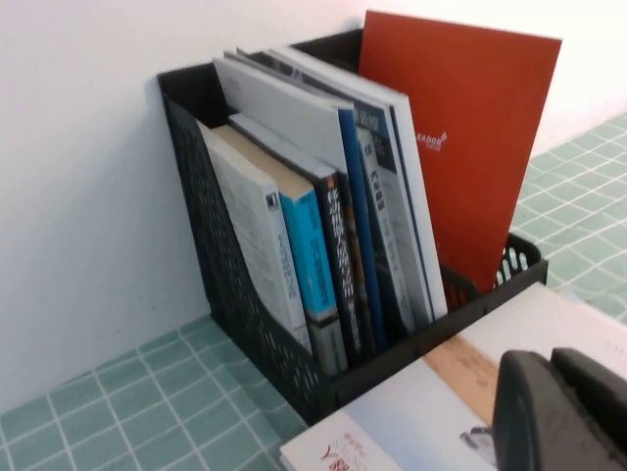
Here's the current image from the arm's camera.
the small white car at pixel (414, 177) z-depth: Small white car not found.
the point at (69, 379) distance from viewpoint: 0.612 m.
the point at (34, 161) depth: 0.506 m.
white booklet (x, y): (549, 314)
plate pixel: No plate visible.
